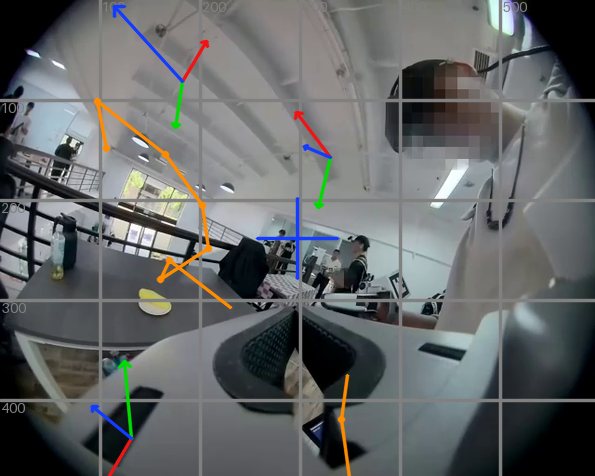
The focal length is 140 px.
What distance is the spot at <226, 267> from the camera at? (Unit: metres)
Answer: 1.27
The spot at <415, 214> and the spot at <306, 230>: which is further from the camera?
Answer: spot at <306, 230>
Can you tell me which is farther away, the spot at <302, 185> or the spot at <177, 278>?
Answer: spot at <302, 185>
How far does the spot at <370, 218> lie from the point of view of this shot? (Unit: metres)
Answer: 3.66
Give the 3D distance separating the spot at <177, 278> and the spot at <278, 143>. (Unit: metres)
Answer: 4.14
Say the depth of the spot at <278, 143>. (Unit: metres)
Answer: 3.59
